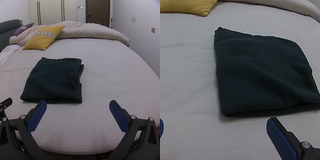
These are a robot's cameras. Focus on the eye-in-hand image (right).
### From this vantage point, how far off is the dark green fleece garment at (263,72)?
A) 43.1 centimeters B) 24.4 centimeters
B) 24.4 centimeters

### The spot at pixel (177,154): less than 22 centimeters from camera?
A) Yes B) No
A) Yes

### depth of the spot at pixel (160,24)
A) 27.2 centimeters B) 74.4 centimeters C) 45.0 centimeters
C) 45.0 centimeters

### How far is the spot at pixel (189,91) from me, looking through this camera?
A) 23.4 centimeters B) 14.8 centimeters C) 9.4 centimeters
A) 23.4 centimeters

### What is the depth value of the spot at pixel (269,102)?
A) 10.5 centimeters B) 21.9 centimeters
B) 21.9 centimeters

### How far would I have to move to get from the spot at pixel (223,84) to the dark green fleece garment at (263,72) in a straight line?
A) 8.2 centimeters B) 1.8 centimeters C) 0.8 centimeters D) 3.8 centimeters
A) 8.2 centimeters

